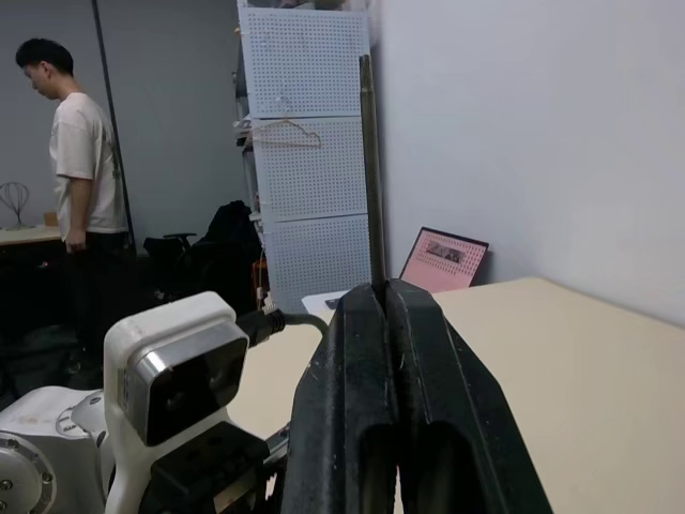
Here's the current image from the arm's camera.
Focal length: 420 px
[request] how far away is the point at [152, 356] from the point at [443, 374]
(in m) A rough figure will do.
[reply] around 0.12 m
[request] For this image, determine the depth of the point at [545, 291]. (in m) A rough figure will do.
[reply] around 0.80 m
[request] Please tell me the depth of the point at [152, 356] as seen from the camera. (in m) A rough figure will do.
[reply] around 0.15 m
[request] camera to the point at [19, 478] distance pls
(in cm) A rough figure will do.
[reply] around 22 cm
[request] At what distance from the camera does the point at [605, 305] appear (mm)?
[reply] around 720 mm
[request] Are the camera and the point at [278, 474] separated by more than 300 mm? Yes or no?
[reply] no
